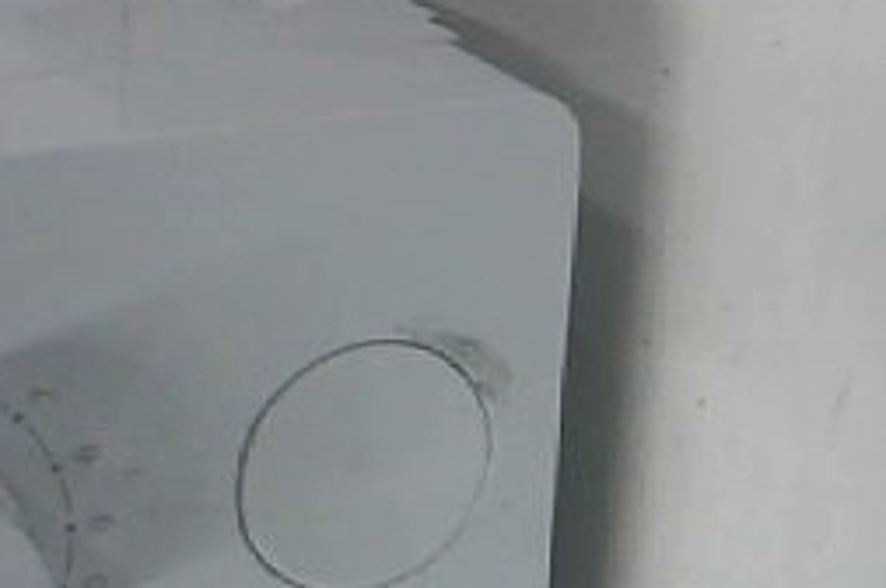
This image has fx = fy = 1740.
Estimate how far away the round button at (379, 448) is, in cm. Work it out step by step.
Real size ≈ 3.5 cm
Edges: (282, 575), (447, 362)
Size in the image = √((447 - 282)² + (575 - 362)²) = 269 px
Depth = focal length × real size / size in the image = 1740 × 3.5 / 269 = 22.6 cm
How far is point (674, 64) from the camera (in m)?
0.225
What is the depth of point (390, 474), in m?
0.226
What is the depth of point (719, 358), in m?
0.226
